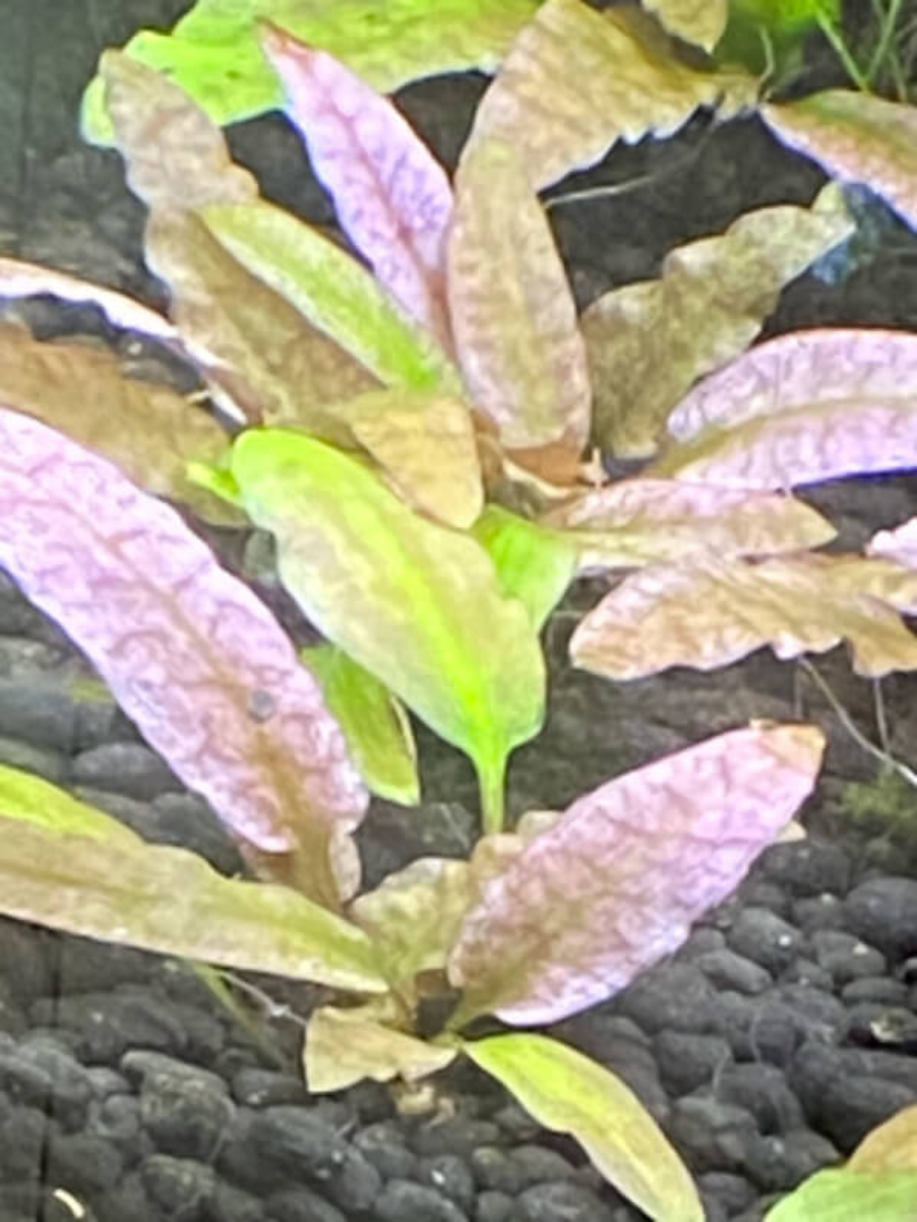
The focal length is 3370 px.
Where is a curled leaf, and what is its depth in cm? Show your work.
Position in the image: (627, 874)
Endpoints: (453, 1015), (818, 730)
Apparent size = √((818 - 453)² + (1015 - 730)²) = 463 px
True size ≈ 4.6 cm
Distance = focal length × true size / apparent size = 3370 × 4.6 / 463 = 33.5 cm
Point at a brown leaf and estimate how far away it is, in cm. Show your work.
Position in the image: (512, 307)
Endpoints: (479, 144), (543, 442)
Apparent size = √((543 - 479)² + (442 - 144)²) = 305 px
True size ≈ 3.4 cm
Distance = focal length × true size / apparent size = 3370 × 3.4 / 305 = 37.6 cm
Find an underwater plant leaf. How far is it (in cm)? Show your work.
Position in the image: (400, 598)
Endpoints: (250, 430), (526, 739)
Apparent size = √((526 - 250)² + (739 - 430)²) = 414 px
True size ≈ 4.4 cm
Distance = focal length × true size / apparent size = 3370 × 4.4 / 414 = 35.8 cm
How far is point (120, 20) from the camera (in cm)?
41.0
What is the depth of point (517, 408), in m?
0.377
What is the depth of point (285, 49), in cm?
39.0
